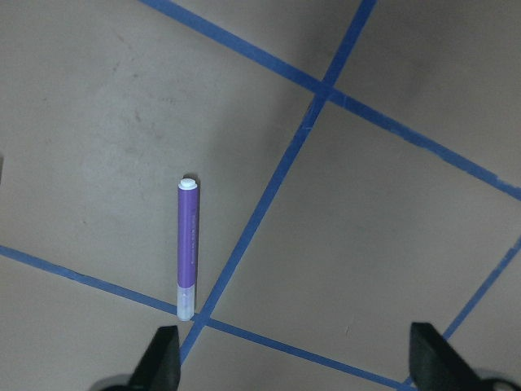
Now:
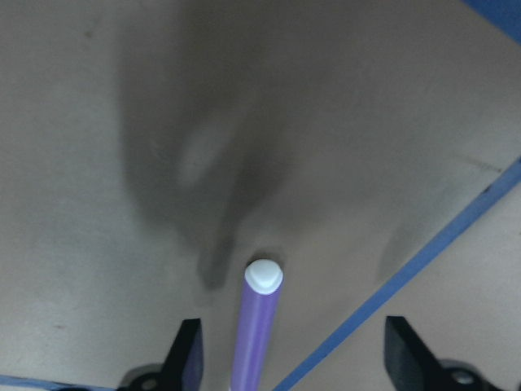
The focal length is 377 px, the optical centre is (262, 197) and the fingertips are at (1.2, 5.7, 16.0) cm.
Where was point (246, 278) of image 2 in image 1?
[178, 185]
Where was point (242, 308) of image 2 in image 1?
[179, 198]
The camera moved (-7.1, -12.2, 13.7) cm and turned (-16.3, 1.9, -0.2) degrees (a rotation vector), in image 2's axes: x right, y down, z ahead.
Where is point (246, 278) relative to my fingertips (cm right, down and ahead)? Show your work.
Match in image 1: (178, 185)
Lens distortion: small
Corrected for the turn = (178, 185) rotated by (16.3, -1.9, 0.2) degrees = (160, 73)
Shift in y = 73 − 278 = -205 px
Pixels from centre = 73 − 197 = -124 px
Depth = (focal length × move down − pixels from centre × move ahead) ÷ shift = (377 × (-12.2) − (-124) × 13.7) ÷ (-205) = (-4599.4 − (-1698.8)) ÷ (-205) = -2900.6 ÷ (-205) = 14.1 cm
Right of the camera = (x − centre x) × depth ÷ focal length = (246 − 262) × 14.1 ÷ 377 = -0.6 cm
Down from the camera = (y − centre y) × depth ÷ focal length = (278 − 197) × 14.1 ÷ 377 = 3.0 cm
From the fingertips = (right, down, depth) − fingertips = (-0.6, 3.0, 14.1) − (1.2, 5.7, 16.0) = (-1.8, -2.7, -1.9) cm
Is that point where the fingertips would close? no
